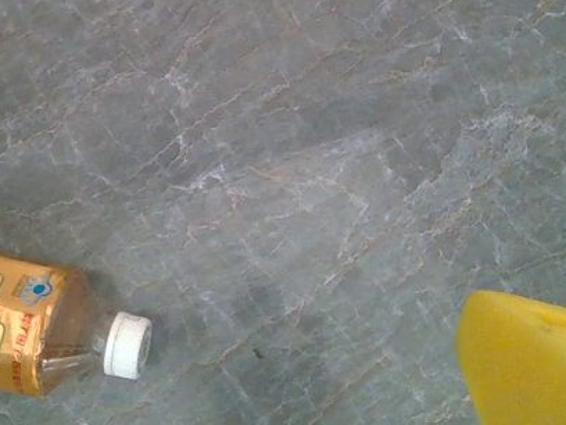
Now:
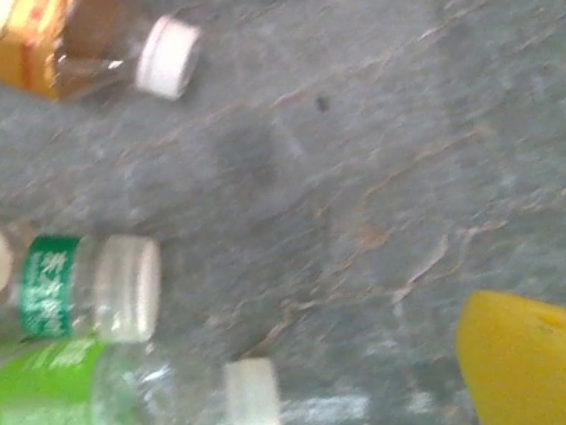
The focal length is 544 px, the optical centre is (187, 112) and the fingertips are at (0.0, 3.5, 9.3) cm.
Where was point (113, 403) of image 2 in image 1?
out of view
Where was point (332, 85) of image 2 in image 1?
[263, 335]
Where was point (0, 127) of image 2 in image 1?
[0, 412]
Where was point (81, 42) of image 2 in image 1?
[58, 343]
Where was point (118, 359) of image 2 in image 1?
out of view
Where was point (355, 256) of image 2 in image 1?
out of view
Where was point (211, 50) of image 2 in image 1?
[164, 320]
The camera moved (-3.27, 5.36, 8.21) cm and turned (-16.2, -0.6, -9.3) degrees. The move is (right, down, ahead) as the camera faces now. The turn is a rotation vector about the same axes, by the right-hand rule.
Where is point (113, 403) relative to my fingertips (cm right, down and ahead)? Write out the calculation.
Same point in image 1: out of view, so can't triangulate
Depth by eye ≈ 19.6 cm
Right of the camera = (x - centre x) · depth / focal length = (113 - 187) · 19.6 / 544 = -2.7 cm
Down from the camera = (y - centre y) · depth / focal length = (403 - 112) · 19.6 / 544 = 10.5 cm
From the fingertips = (right, down, depth) - fingertips = (-2.7, 10.5, 19.6) - (0.0, 3.5, 9.3) = (-2.7, 7.0, 10.3) cm
Between the fingers? no
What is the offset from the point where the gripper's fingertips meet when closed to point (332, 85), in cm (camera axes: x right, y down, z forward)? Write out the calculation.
Same point in image 1: (263, 335)
Lens distortion: small
Corrected for the turn = (263, 335) rotated by (16.2, 0.6, 9.3) degrees = (241, 180)
Parallax in y = 180 - 85 = 95 px
Pixels from centre = 180 - 112 = 68 px
Depth = (focal length · move down - pixels from centre · move ahead) / parallax = (544 · 5.36 - 68 · 8.21) / 95 = (2915.84 - 558.28) / 95 = 2357.56 / 95 = 24.8 cm
Right of the camera = (x - centre x) · depth / focal length = (332 - 187) · 24.8 / 544 = 6.6 cm
Down from the camera = (y - centre y) · depth / focal length = (85 - 112) · 24.8 / 544 = -1.2 cm
From the fingertips = (right, down, depth) - fingertips = (6.6, -1.2, 24.8) - (0.0, 3.5, 9.3) = (6.6, -4.7, 15.5) cm
Between the fingers? no
